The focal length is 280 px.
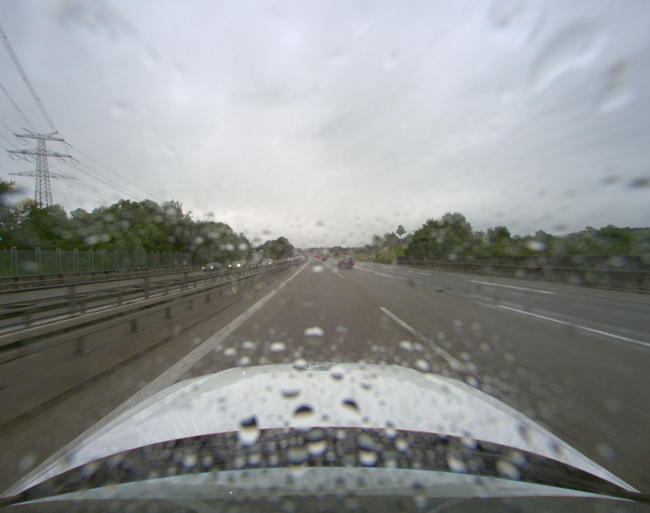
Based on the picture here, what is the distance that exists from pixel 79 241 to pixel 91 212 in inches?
1389

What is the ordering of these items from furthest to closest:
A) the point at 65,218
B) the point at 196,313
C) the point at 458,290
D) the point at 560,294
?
1. the point at 65,218
2. the point at 458,290
3. the point at 560,294
4. the point at 196,313

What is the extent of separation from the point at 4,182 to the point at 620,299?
6745 centimetres

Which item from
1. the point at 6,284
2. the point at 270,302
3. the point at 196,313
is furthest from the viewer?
the point at 6,284

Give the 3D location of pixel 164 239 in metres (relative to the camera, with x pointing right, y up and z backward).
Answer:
(-29.58, 3.02, -50.26)

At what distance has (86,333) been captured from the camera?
400 centimetres

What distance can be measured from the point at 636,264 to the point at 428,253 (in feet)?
106

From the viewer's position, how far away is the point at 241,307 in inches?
352

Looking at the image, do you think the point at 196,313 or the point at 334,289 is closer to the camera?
the point at 196,313

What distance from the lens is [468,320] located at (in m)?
6.87

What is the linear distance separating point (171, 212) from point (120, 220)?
43.5ft

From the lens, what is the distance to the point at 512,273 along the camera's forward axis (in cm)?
2178

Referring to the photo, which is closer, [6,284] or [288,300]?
[288,300]

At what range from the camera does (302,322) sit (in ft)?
21.7

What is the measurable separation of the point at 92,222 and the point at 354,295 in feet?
205

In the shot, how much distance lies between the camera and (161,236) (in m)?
49.7

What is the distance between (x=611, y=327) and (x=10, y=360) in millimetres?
9863

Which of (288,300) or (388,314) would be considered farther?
(288,300)

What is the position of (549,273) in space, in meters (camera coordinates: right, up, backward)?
(14.80, -1.10, -19.41)

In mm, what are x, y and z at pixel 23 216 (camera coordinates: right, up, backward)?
(-47788, 6270, -42425)

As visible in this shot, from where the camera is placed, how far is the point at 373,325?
6321 mm

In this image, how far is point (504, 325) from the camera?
641 cm

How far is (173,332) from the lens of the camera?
5630mm
